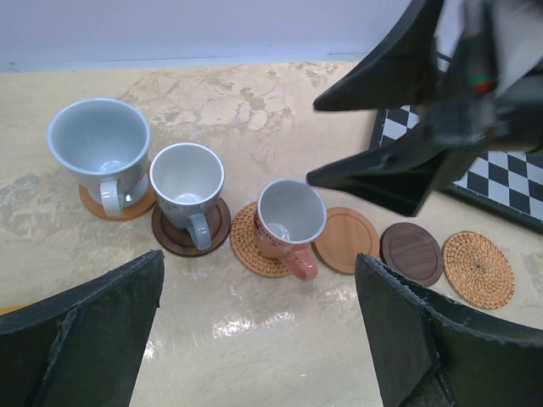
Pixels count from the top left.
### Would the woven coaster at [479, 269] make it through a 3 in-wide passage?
no

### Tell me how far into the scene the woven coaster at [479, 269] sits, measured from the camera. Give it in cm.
approximately 44.1 cm

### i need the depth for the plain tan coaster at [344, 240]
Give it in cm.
approximately 41.5 cm

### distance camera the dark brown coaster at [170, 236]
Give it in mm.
approximately 369 mm

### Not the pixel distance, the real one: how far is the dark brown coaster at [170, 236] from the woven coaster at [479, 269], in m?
approximately 0.402 m

